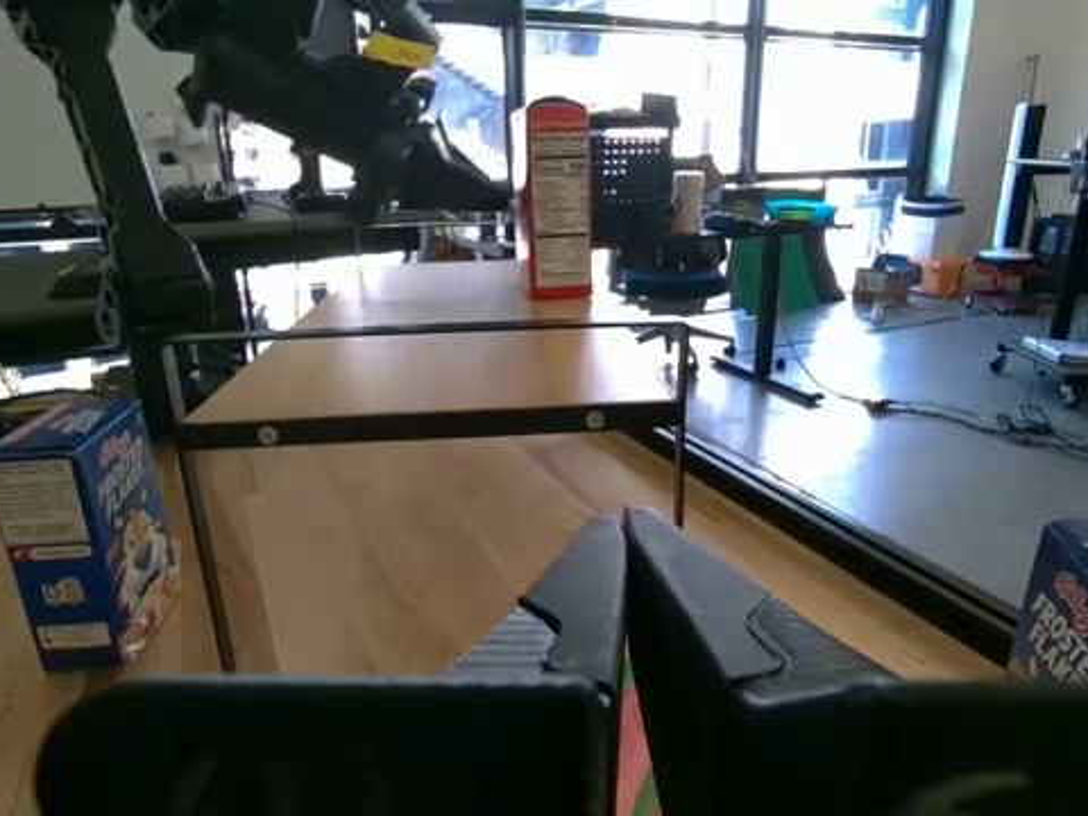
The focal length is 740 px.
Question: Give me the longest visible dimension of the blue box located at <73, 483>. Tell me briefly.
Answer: Probably 13.0 centimeters.

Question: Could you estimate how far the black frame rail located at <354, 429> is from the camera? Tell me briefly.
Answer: About 28.8 centimeters from the camera.

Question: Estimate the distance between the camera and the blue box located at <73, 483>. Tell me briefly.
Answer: Maybe 33.4 centimeters.

